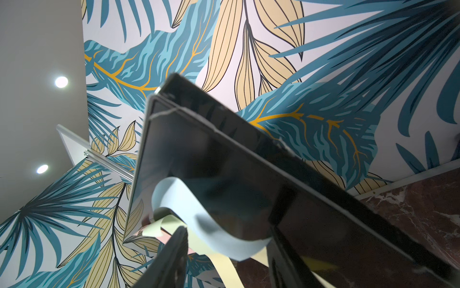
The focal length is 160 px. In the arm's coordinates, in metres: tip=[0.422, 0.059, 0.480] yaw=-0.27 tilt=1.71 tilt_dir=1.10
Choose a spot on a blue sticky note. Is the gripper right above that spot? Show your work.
Blue sticky note: pixel (179, 197)
Going straight down, the gripper lands at: (227, 233)
Offset right in the picture ~ -0.003 m
Offset up in the picture ~ 0.007 m
Picture right, in the arm's axes = (cos(yaw), sin(yaw)) = (cos(-0.27), sin(-0.27)) = (0.964, -0.267)
Picture up, in the arm's axes = (-sin(yaw), cos(yaw)) = (0.267, 0.964)
Move = offset right * picture right + offset up * picture up = -0.003 * (0.964, -0.267) + 0.007 * (0.267, 0.964) = (-0.001, 0.008) m
Goal = tip + move = (0.422, 0.059) + (-0.001, 0.008) = (0.421, 0.067) m
Distance to move = sqrt((-0.001)**2 + 0.008**2) = 0.008 m
Lined up (within 0.02 m)? 0.008 < 0.02, so yes
